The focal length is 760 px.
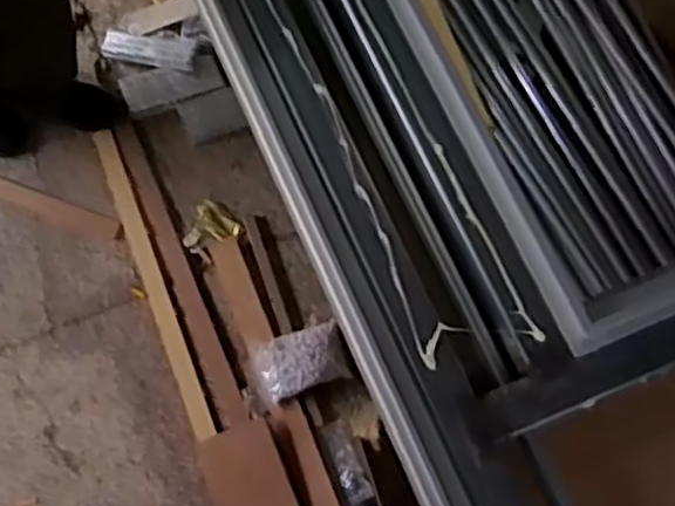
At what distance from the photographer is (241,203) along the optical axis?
169.8 centimetres

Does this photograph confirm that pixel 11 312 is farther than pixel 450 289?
Yes

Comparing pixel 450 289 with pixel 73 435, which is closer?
pixel 450 289

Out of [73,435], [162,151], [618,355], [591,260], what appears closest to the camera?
[618,355]

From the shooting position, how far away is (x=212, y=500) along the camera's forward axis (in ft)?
4.918

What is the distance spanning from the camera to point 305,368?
1.528 m

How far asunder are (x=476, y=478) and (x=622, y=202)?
92.8cm

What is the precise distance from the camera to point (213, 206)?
1.690 m

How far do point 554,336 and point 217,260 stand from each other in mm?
1095

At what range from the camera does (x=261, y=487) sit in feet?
4.915

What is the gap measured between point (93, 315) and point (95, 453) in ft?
0.966

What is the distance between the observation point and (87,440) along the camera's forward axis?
150.7 cm

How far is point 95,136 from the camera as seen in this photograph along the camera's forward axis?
1701 mm

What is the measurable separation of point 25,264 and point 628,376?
1342 mm

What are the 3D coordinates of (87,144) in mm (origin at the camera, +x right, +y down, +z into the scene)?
(-568, -245, 1702)

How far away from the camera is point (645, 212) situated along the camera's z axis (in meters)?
1.399

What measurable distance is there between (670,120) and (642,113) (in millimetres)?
66

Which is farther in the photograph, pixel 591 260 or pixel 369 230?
pixel 591 260

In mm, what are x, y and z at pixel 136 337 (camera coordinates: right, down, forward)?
(-428, 180, 1576)

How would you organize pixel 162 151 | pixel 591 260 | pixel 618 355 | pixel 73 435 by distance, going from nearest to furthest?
pixel 618 355 < pixel 591 260 < pixel 73 435 < pixel 162 151

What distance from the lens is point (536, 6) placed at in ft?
5.601

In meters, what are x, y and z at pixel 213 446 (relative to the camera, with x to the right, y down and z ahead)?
(-0.255, 0.400, 1.524)

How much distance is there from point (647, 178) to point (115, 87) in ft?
3.809
